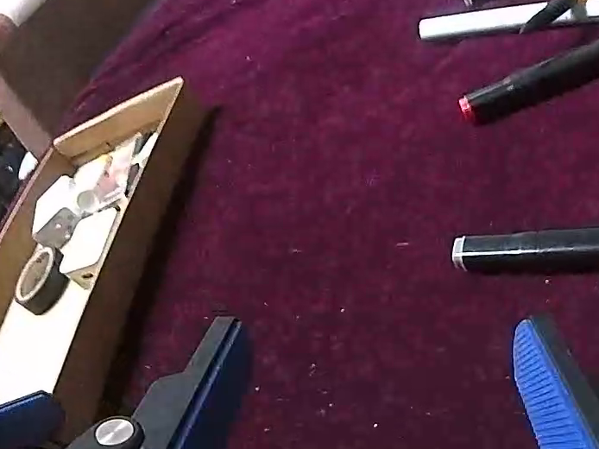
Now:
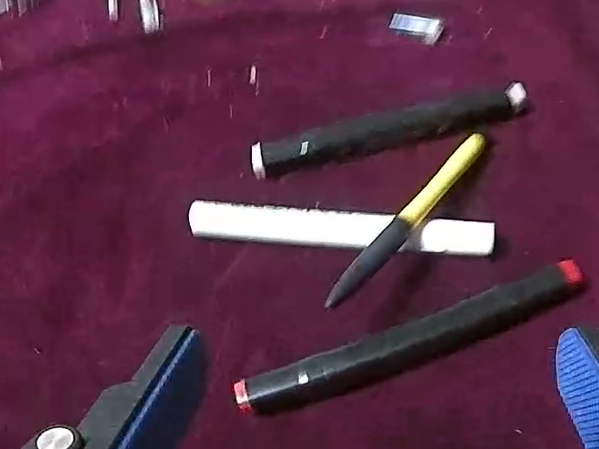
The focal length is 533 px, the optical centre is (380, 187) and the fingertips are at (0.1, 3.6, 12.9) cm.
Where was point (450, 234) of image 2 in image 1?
out of view
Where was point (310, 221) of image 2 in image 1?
[508, 11]
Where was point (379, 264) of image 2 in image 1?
[552, 18]
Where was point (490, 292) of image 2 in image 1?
out of view
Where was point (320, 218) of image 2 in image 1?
[515, 8]
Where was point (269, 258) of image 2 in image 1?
[481, 44]
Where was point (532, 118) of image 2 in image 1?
out of view
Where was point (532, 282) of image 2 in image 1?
out of view
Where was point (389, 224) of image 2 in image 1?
out of view
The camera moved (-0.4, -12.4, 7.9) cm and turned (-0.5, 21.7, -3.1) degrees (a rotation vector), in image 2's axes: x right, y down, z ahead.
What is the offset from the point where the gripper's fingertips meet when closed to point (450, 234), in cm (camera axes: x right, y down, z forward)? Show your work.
Same point in image 1: out of view, so can't triangulate
Depth: about 22.6 cm
Right of the camera = (x - centre x) * depth / focal length = (450 - 380) * 22.6 / 533 = 3.0 cm
Down from the camera = (y - centre y) * depth / focal length = (234 - 187) * 22.6 / 533 = 2.0 cm
Offset = (right, down, depth) - fingertips = (3.0, 2.0, 22.6) - (0.1, 3.6, 12.9) = (2.9, -1.6, 9.7) cm
Is that point where the fingertips would close? no
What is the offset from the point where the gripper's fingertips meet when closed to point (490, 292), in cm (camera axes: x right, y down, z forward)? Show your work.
Same point in image 1: out of view, so can't triangulate
Depth: about 20.7 cm
Right of the camera: about 4.4 cm
Down from the camera: about 4.2 cm
Offset = (right, down, depth) - fingertips = (4.4, 4.2, 20.7) - (0.1, 3.6, 12.9) = (4.3, 0.6, 7.8) cm
Is that point where the fingertips would close? no
